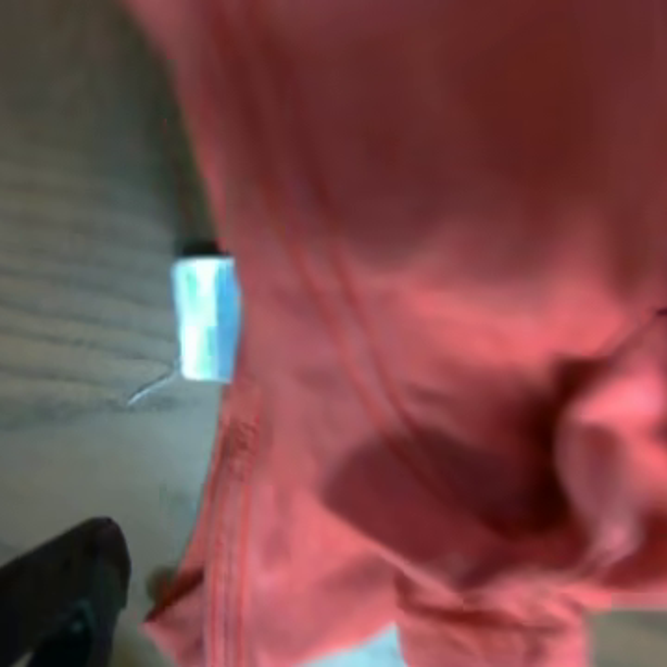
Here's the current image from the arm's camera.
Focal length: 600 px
Question: Do I correct left or right to get aligned with the small white label at (204,321)?
(a) left (b) right
Answer: (a)

Question: If I want the fingers aimed exactly at the wrinkled cloth at (553,334), how do I shift them without going forward?
(a) right 33 mm and up 12 mm (b) left 33 mm and up 12 mm
Answer: (a)

Question: I'm the arm. In my wrist camera, how far is the small white label at (204,321) above or below where I'm pointing?
Answer: up 10 mm

